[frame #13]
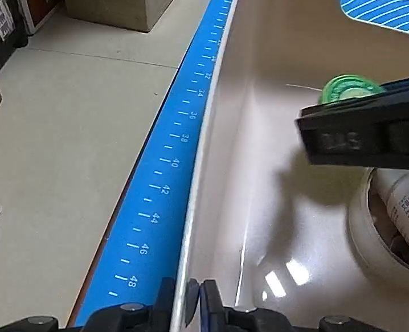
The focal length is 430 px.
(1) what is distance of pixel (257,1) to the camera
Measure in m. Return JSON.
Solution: {"value_m": 0.232}
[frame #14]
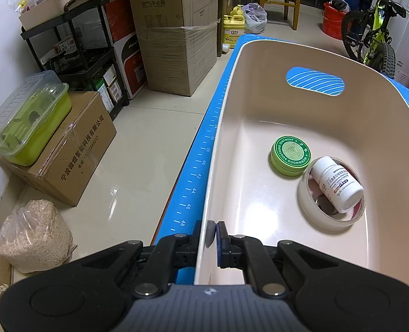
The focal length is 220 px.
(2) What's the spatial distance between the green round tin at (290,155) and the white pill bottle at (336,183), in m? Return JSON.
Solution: {"value_m": 0.065}
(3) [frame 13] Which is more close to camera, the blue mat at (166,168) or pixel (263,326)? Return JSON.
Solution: {"value": "pixel (263,326)"}
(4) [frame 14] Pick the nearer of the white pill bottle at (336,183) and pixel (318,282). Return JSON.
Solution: {"value": "pixel (318,282)"}
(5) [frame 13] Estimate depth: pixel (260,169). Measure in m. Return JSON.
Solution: {"value_m": 0.261}
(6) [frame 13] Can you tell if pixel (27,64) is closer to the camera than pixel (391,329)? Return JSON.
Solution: {"value": false}
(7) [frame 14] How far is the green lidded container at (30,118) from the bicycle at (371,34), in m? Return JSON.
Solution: {"value_m": 1.480}
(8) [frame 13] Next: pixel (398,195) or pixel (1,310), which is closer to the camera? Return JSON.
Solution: {"value": "pixel (398,195)"}
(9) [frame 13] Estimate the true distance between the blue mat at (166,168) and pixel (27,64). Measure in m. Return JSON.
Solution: {"value_m": 0.859}
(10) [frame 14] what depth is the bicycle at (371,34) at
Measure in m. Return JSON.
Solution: {"value_m": 0.667}
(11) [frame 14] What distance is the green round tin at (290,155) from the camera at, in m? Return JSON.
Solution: {"value_m": 0.243}
